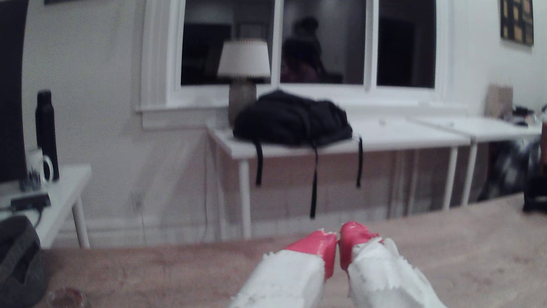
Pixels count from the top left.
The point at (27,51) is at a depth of 4.5ft.
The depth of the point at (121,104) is 5.2ft.
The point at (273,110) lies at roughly 4.5ft from the camera.
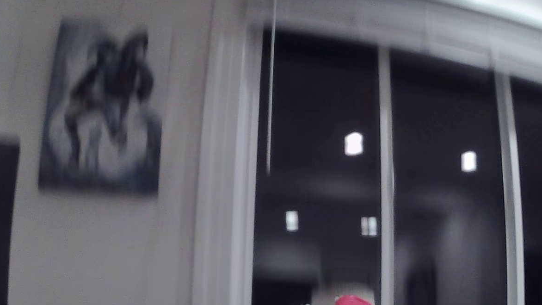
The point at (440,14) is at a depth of 6.0ft.
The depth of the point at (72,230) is 5.1ft.
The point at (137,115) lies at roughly 5.4ft from the camera.
